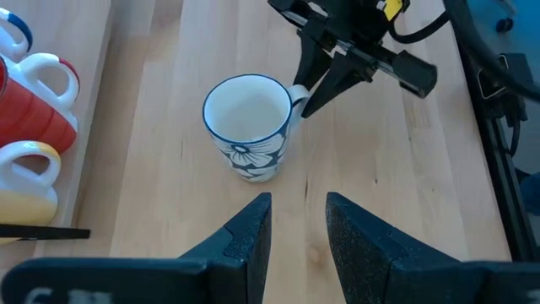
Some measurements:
**Question:** From the jaws, how far left or right is the red mug at (38, 119) in millimetres? Digits only. Positive means right.
**Answer:** -238

**Question:** How far ahead of your fingertips is the red mug at (38, 119), counting only the way the gripper faces in millimetres? Digits only.
**Answer:** 161

